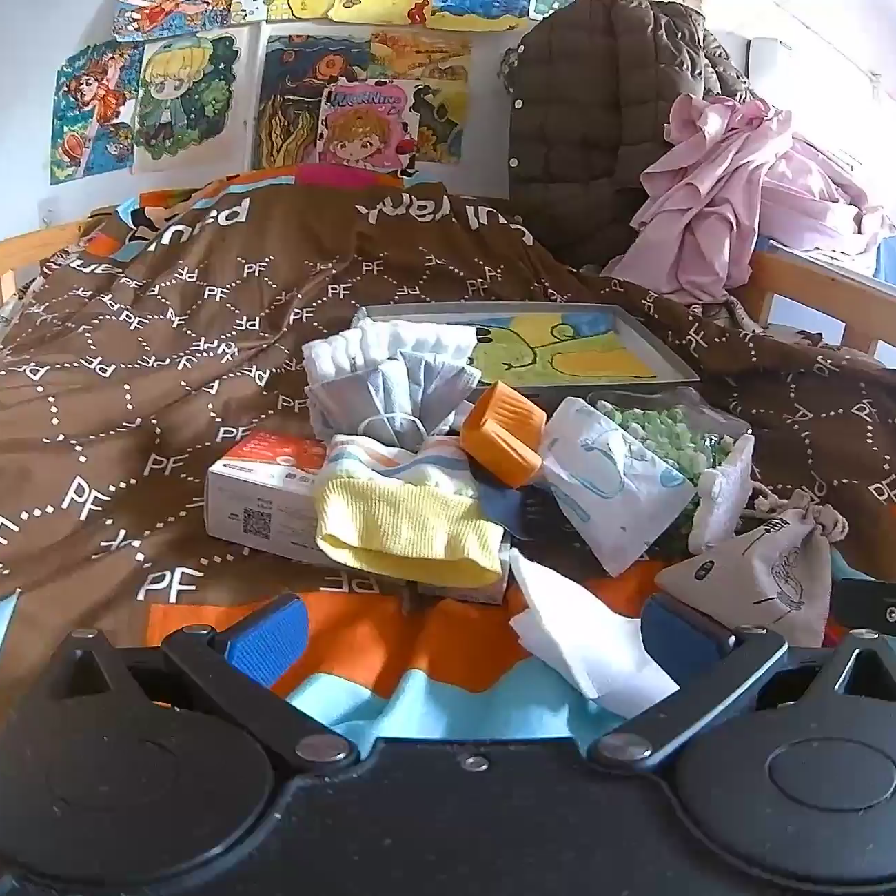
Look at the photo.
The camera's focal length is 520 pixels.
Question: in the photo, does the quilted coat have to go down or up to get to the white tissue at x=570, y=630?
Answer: Down

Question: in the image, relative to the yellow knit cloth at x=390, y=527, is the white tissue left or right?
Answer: Right

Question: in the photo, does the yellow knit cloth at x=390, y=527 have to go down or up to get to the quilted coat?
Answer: Up

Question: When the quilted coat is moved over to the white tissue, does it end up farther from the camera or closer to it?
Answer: Closer

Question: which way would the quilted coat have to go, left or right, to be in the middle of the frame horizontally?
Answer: Left

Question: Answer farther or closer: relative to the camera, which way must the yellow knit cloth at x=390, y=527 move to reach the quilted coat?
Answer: Farther

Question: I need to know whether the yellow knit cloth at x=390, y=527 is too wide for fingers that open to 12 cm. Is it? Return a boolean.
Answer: False

